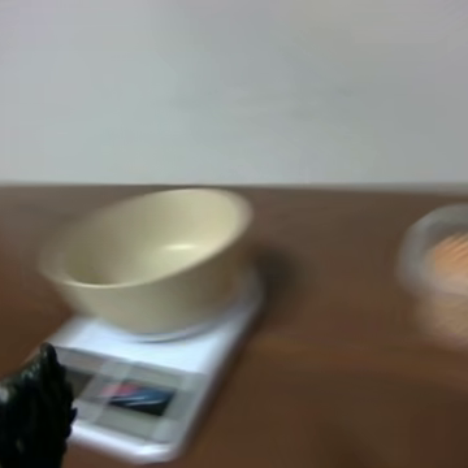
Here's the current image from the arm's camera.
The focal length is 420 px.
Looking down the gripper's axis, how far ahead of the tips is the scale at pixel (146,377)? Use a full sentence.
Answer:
Ignoring sideways offset, the scale at pixel (146,377) is ahead of the fingertips along the gripper's axis by 17.7 cm.
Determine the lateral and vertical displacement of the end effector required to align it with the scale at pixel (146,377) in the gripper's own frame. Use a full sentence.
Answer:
It's 9.3 cm to the left and 16.6 cm down in the gripper's frame.
